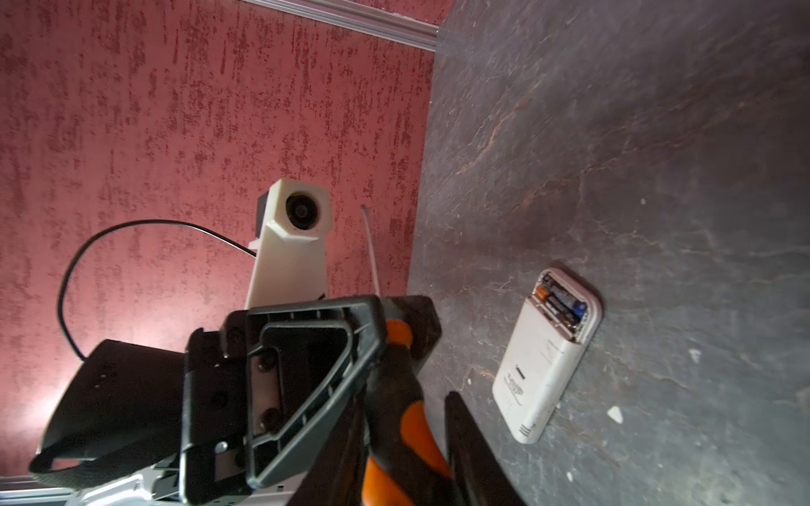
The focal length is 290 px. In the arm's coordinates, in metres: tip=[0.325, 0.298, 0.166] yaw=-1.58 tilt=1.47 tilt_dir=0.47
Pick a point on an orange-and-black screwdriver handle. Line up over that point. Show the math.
Orange-and-black screwdriver handle: pixel (409, 477)
Going straight down, the gripper lands at: (738, 415)
Gap right in the image ≈ 0.021 m (measured in the arm's xy plane; from this camera angle, the point appears left of the landing spot)
Gap up in the image ≈ -0.016 m
Image right, in the arm's axes = (cos(yaw), sin(yaw)) = (cos(-1.58), sin(-1.58)) = (-0.009, -1.000)
Image up, in the arm's axes = (-sin(yaw), cos(yaw)) = (1.000, -0.009)
Move = gap right * image right + gap up * image up = 0.021 * (-0.009, -1.000) + (-0.016) * (1.000, -0.009) = (-0.016, -0.021) m
Goal = tip + move = (0.325, 0.298) + (-0.016, -0.021) = (0.309, 0.277) m
Length of the move = sqrt((-0.016)^2 + (-0.021)^2) = 0.026 m
Lined up before the move (within 0.02 m)? 0.026 >= 0.02, so no
